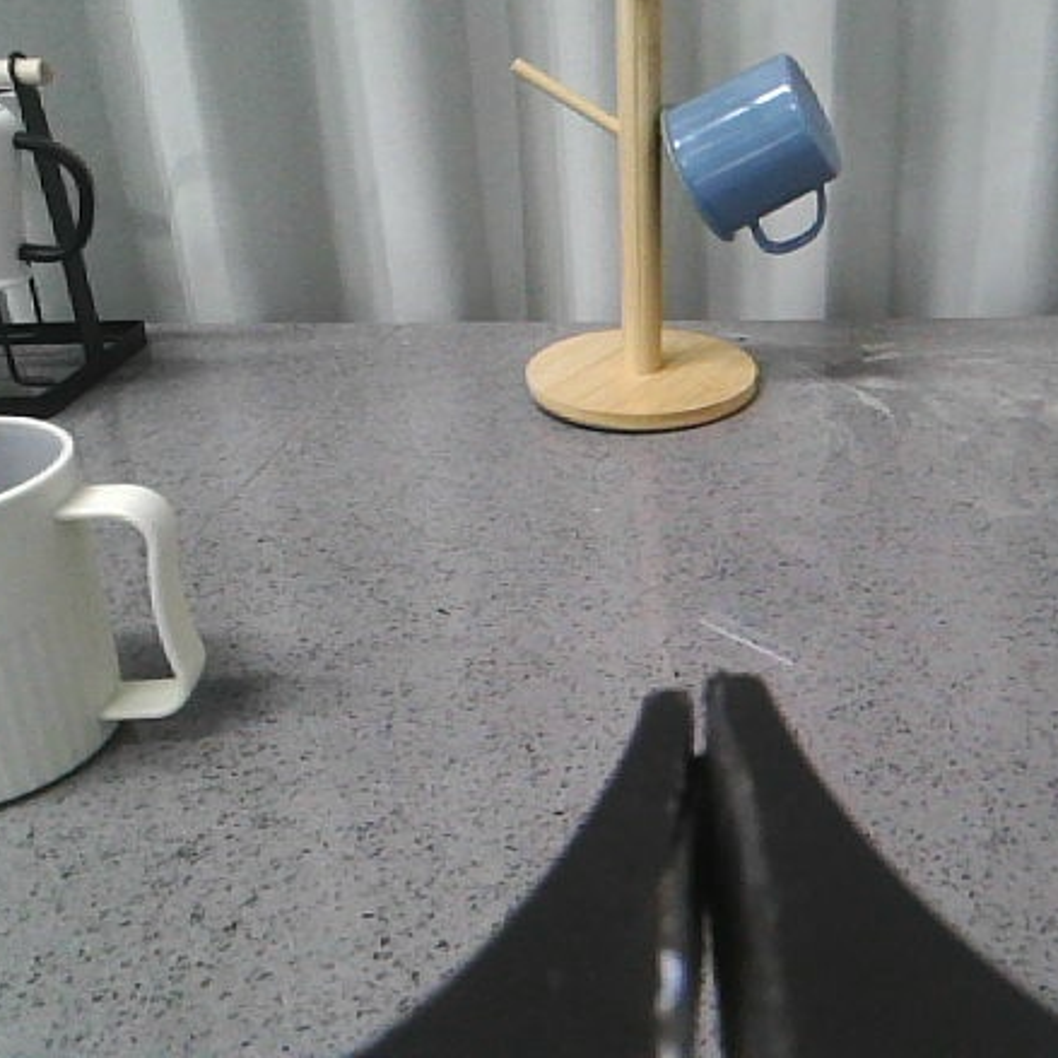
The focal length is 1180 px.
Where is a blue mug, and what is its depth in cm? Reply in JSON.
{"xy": [753, 148], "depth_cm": 55.1}
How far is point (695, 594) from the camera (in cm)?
45.2
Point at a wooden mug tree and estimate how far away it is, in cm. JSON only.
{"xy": [644, 377], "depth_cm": 63.4}
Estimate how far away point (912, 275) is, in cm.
78.8
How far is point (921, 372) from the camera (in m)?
0.667
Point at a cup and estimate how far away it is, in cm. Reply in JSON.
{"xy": [30, 695], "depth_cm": 34.5}
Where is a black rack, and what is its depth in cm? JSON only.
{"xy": [51, 357], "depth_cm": 70.6}
